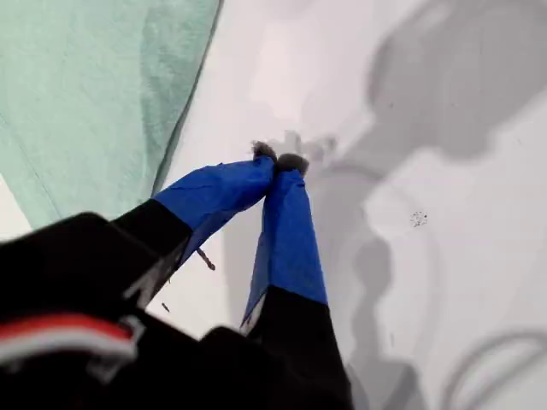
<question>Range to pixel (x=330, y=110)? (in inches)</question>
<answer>around 6.3 in</answer>
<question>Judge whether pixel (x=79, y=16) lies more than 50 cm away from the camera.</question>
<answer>no</answer>
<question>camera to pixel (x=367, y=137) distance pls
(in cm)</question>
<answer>around 15.8 cm</answer>
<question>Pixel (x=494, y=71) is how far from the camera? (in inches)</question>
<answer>around 5.1 in</answer>
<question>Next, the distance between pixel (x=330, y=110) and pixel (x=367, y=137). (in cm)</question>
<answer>around 1.7 cm</answer>
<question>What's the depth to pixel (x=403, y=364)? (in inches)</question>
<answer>around 7.4 in</answer>
